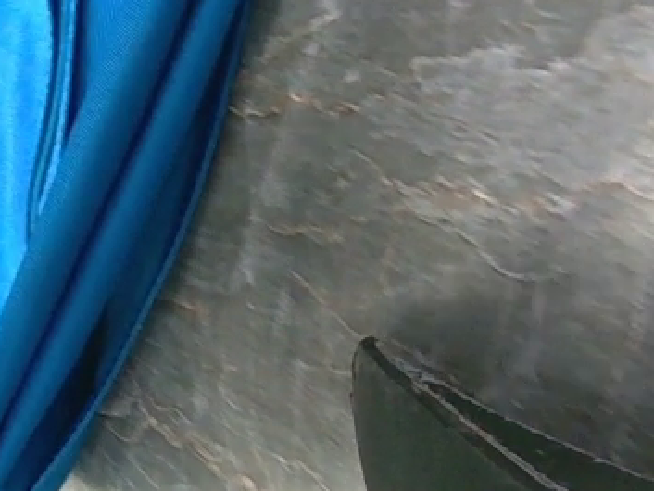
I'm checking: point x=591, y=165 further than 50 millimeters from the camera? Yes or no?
yes

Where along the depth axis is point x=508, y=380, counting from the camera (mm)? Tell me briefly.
140 millimeters from the camera.

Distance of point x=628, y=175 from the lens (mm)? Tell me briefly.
Point x=628, y=175 sits about 123 millimeters away.

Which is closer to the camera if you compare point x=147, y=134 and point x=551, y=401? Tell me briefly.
Point x=551, y=401 is the nearer one.

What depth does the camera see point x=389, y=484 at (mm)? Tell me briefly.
Roughly 131 millimeters from the viewpoint.

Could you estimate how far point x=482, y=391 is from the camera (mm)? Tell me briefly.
Maybe 143 millimeters.

